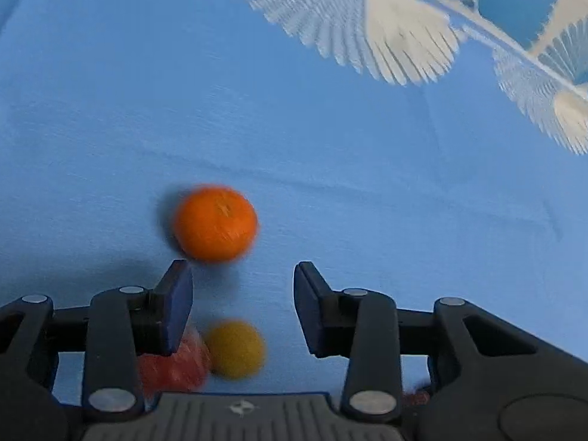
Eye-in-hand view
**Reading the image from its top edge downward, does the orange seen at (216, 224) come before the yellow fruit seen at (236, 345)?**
Yes

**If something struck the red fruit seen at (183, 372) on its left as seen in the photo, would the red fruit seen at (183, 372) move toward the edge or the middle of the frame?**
The middle

